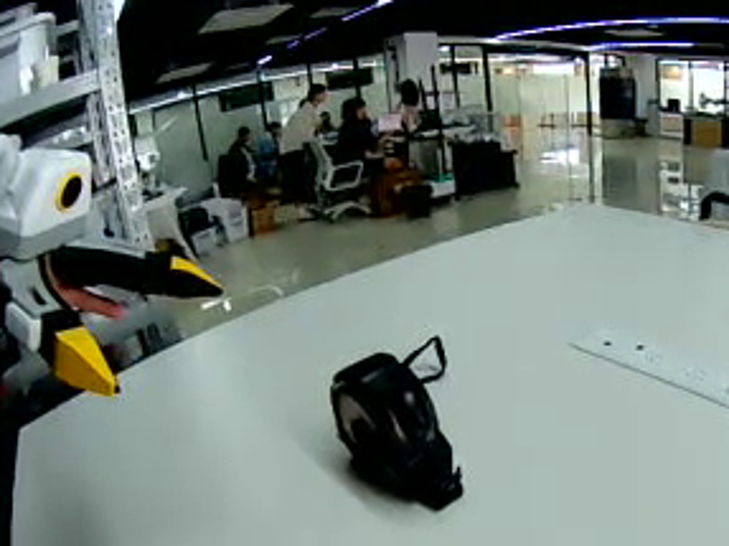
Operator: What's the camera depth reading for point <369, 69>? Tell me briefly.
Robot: Depth: 21.5ft.
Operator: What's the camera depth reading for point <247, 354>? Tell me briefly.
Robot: Depth: 2.1ft.
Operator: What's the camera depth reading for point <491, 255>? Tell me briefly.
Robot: Depth: 2.8ft.
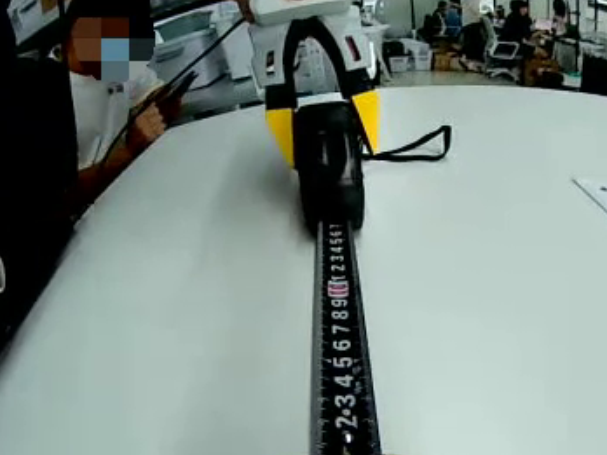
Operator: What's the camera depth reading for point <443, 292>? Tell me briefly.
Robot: Depth: 0.7ft.
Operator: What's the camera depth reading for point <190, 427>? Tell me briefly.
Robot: Depth: 0.5ft.
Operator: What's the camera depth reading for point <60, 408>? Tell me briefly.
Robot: Depth: 0.6ft.
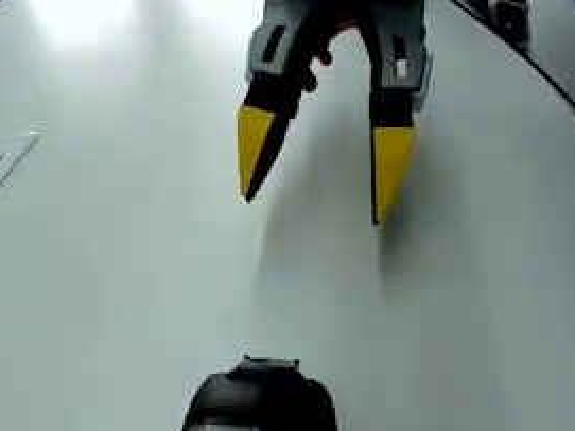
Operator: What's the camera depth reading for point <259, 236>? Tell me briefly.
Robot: Depth: 0.9ft.
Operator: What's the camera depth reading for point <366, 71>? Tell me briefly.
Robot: Depth: 1.5ft.
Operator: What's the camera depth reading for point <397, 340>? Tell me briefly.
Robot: Depth: 0.7ft.
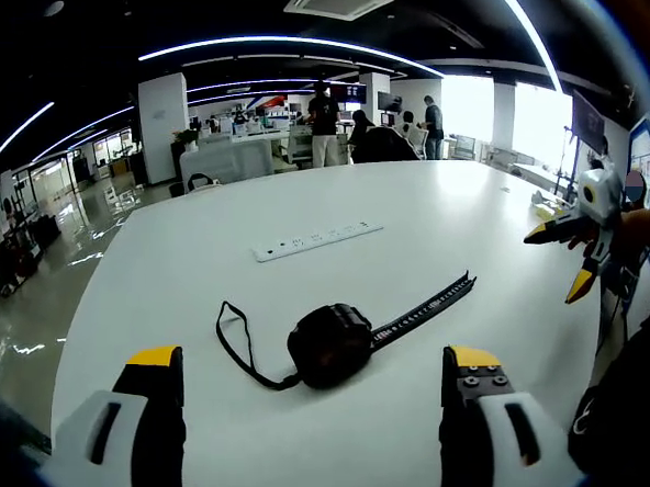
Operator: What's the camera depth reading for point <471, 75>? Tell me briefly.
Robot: Depth: 11.6ft.
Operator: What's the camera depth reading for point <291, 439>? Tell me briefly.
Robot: Depth: 0.5ft.
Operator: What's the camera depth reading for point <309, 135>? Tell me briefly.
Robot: Depth: 9.4ft.
